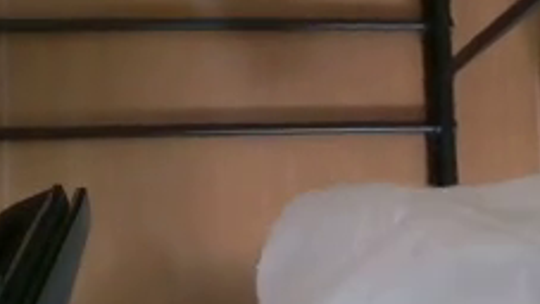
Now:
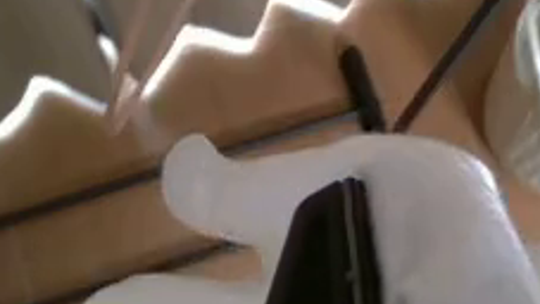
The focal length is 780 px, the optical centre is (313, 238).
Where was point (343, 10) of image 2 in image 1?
out of view
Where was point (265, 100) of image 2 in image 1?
out of view
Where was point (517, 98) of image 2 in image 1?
out of view
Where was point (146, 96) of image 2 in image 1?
out of view
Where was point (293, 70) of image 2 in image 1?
out of view
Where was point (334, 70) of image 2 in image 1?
out of view
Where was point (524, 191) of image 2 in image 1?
out of view
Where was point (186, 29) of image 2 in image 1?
out of view
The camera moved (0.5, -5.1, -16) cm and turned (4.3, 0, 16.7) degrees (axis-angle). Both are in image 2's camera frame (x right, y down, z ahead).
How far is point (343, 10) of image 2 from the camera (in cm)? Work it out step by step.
In image 1: out of view, so can't triangulate
Depth ≈ 141.1 cm
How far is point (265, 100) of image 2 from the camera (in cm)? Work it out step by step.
In image 1: out of view, so can't triangulate
Depth ≈ 141.1 cm
